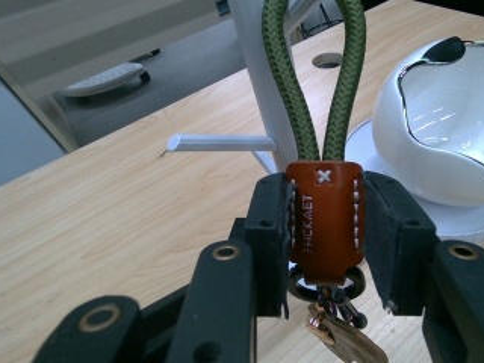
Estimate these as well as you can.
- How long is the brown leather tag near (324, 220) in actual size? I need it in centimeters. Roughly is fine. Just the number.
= 4
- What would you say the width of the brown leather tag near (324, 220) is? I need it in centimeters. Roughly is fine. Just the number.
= 2
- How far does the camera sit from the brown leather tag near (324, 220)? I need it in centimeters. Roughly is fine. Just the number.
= 9
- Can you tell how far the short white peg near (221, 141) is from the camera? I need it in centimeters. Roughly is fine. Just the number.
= 14
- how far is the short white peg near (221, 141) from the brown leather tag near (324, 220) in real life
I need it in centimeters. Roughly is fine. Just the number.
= 6
